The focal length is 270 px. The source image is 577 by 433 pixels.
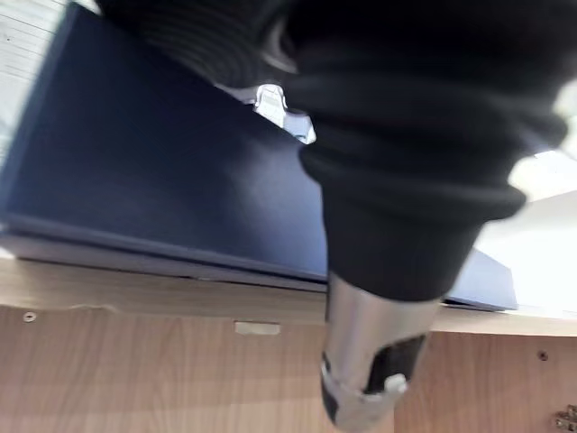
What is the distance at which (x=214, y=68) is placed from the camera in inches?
3.21

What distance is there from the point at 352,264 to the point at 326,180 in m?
0.023

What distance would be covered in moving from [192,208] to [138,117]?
26 millimetres

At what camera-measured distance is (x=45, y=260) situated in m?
0.076

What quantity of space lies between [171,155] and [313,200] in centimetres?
4.5

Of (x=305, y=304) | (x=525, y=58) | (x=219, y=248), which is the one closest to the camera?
(x=525, y=58)

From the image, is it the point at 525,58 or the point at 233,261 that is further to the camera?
the point at 233,261

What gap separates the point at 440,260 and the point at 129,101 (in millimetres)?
86

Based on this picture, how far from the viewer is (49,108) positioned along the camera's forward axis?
0.194 feet

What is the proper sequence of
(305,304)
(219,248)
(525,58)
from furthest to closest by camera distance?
(305,304) > (219,248) > (525,58)

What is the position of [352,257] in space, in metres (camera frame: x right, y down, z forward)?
(0.015, 0.009, 0.070)

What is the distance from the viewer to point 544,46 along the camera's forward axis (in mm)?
47

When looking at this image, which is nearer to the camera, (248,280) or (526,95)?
(526,95)

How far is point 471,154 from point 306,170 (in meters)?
0.037

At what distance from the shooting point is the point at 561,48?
4.7cm

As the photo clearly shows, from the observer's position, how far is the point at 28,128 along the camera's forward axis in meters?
0.056

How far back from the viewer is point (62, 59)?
6.3 cm

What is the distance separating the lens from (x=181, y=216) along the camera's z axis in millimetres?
68

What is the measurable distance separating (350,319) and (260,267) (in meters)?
0.030

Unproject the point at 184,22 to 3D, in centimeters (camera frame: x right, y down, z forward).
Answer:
(-2.8, -5.2, 7.0)

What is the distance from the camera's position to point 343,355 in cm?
8.0

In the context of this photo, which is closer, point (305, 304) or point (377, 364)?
point (377, 364)

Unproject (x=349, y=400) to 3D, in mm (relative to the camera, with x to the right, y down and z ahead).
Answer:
(17, 55, 86)
